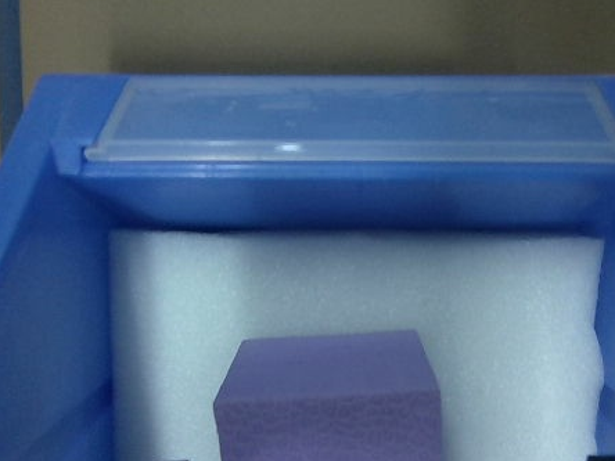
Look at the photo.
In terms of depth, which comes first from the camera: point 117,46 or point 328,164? point 328,164
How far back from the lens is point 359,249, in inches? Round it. 9 inches
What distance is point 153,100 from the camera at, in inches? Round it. 8 inches
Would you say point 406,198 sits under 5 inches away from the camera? no
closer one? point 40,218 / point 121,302 point 40,218
